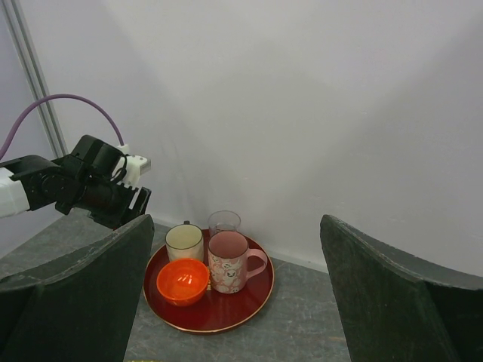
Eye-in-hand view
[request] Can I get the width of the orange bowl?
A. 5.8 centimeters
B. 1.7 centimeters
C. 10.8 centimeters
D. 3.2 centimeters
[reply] C
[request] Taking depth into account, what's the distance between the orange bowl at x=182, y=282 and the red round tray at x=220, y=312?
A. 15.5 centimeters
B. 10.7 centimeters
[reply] B
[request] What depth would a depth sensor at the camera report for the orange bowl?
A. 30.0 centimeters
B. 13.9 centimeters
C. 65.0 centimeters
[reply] C
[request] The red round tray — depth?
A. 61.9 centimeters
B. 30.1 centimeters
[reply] A
